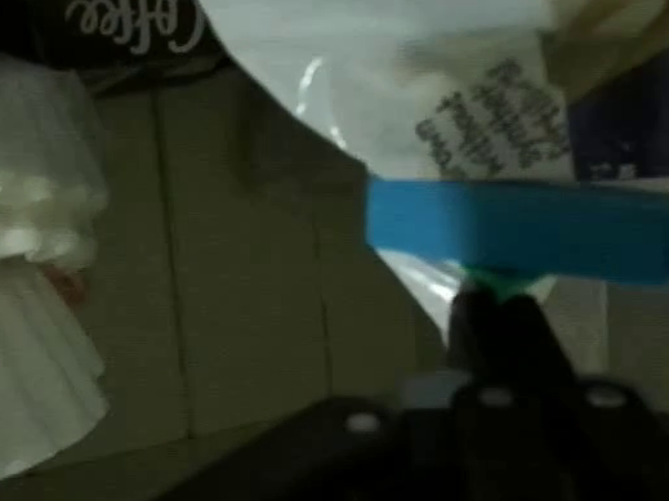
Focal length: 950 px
> Can you measure point (112, 372) to the blue clip at pixel (530, 231)? Tell me briefly.
That's roughly 0.342 meters.
> What depth would a depth sensor at the camera report for the blue clip at pixel (530, 231)? Tell me briefly.
Looks like 0.154 meters.
> From the camera, how far is point (35, 75)? Tell me briefly.
0.228 meters, roughly.
> Along the viewing direction, how far away is point (456, 236)? Tell me briefly.
Roughly 0.157 meters from the viewpoint.
